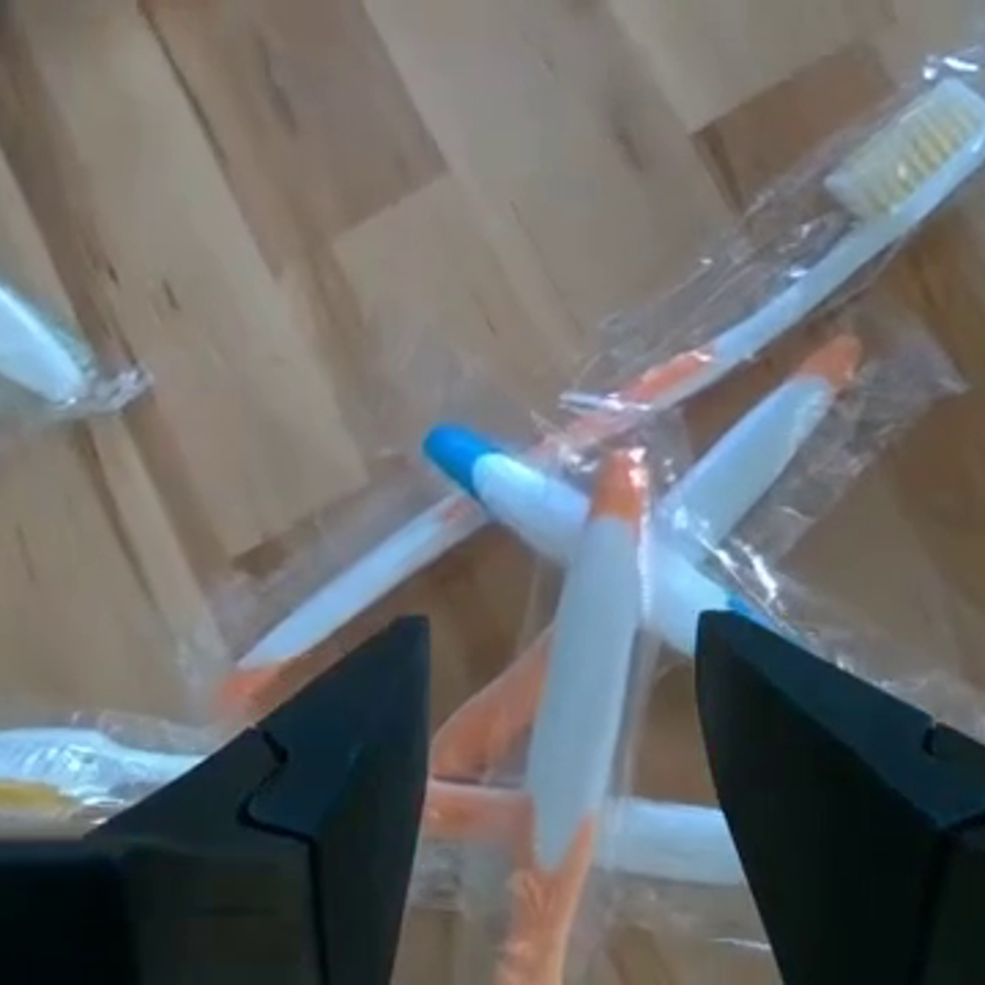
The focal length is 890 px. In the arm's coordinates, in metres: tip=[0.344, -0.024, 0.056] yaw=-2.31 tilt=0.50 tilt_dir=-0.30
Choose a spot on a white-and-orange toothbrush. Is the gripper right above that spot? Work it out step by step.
White-and-orange toothbrush: pixel (592, 616)
Going straight down, the gripper lands at: (614, 625)
Gap right in the image ≈ -0.003 m
Gap up in the image ≈ 0.001 m
Image right, in the arm's axes = (cos(yaw), sin(yaw)) = (cos(-2.31), sin(-2.31)) = (-0.674, -0.739)
Image up, in the arm's axes = (-sin(yaw), cos(yaw)) = (0.739, -0.674)
Move = gap right · image right + gap up · image up = -0.003 · (-0.674, -0.739) + 0.001 · (0.739, -0.674) = (0.003, 0.002) m
New position = tip + move = (0.344, -0.024) + (0.003, 0.002) = (0.347, -0.022) m
Distance to move = √(0.003² + 0.002²) = 0.004 m
Lined up (within 0.02 m)? 0.004 < 0.02, so yes
